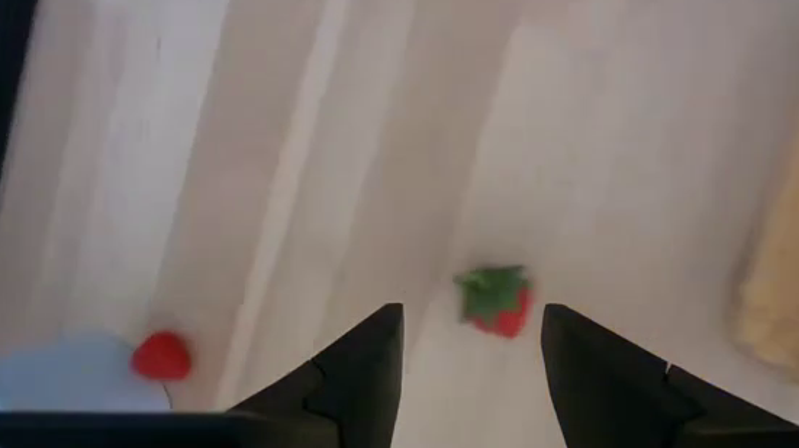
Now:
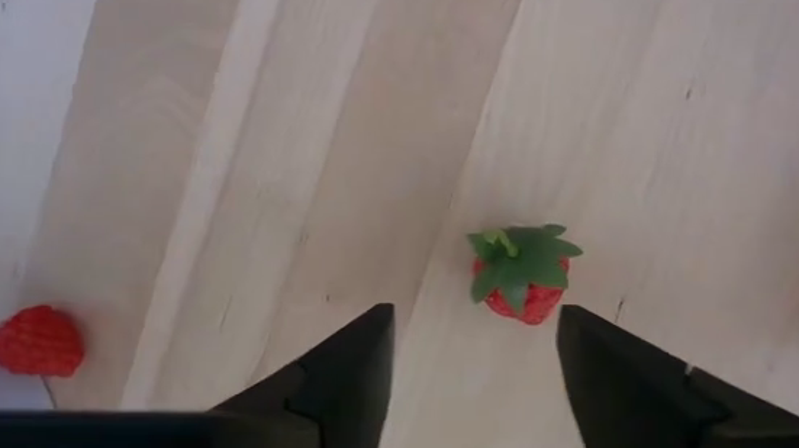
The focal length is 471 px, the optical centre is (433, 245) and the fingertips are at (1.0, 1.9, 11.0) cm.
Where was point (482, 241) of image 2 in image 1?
[467, 278]
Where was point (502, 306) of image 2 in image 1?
[485, 326]
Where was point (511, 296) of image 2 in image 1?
[490, 318]
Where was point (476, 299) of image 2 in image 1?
[466, 321]
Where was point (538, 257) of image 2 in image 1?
[506, 290]
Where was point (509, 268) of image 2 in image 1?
[488, 298]
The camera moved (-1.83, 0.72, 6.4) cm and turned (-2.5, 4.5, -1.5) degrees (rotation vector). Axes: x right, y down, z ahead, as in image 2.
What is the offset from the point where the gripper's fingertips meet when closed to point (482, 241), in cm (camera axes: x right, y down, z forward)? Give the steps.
In image 1: (467, 278)
Lens distortion: small
Without the rotation = (467, 278) rotated by (2.5, -4.5, 1.5) degrees = (429, 258)
Parallax in x = 429 - 482 = -53 px
Pixels from centre = 429 - 433 = -4 px
Depth = (focal length · move right - pixels from centre · move ahead) / parallax = (471 · (-1.83) - (-4) · 6.4) / (-53) = (-861.93 - (-25.6)) / (-53) = -836.33 / (-53) = 15.8 cm
Right of the camera = (x - centre x) · depth / focal length = (482 - 433) · 15.8 / 471 = 1.6 cm
Down from the camera = (y - centre y) · depth / focal length = (241 - 245) · 15.8 / 471 = -0.1 cm
From the fingertips = (right, down, depth) - fingertips = (1.6, -0.1, 15.8) - (1.0, 1.9, 11.0) = (0.6, -2.0, 4.8) cm
Is that point where the fingertips would close? no
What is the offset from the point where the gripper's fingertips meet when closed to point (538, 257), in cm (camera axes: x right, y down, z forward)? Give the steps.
In image 1: (506, 290)
Lens distortion: small
Without the rotation = (506, 290) rotated by (2.5, -4.5, 1.5) degrees = (467, 270)
Parallax in x = 467 - 538 = -71 px
Pixels from centre = 467 - 433 = 34 px
Depth = (focal length · move right - pixels from centre · move ahead) / parallax = (471 · (-1.83) - 34 · 6.4) / (-71) = (-861.93 - 217.6) / (-71) = -1079.53 / (-71) = 15.2 cm
Right of the camera = (x - centre x) · depth / focal length = (538 - 433) · 15.2 / 471 = 3.4 cm
Down from the camera = (y - centre y) · depth / focal length = (257 - 245) · 15.2 / 471 = 0.4 cm
From the fingertips = (right, down, depth) - fingertips = (3.4, 0.4, 15.2) - (1.0, 1.9, 11.0) = (2.4, -1.5, 4.2) cm
Is that point where the fingertips would close? no
